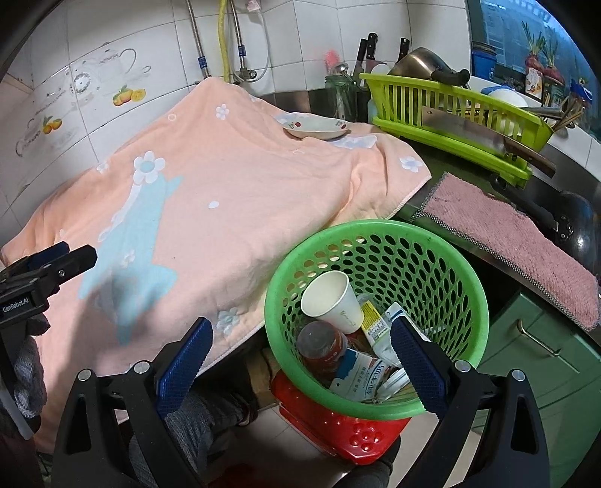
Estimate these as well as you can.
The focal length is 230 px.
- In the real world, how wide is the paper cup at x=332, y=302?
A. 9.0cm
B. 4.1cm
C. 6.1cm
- A.
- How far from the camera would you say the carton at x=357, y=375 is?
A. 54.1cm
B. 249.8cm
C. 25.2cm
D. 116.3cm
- C.
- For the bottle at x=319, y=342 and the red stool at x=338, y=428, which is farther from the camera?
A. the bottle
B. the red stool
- B.
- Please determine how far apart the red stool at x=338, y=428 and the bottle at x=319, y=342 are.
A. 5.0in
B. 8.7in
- B.
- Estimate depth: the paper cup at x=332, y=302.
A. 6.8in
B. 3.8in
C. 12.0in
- C.
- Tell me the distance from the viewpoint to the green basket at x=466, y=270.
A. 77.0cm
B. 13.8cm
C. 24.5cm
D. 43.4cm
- C.
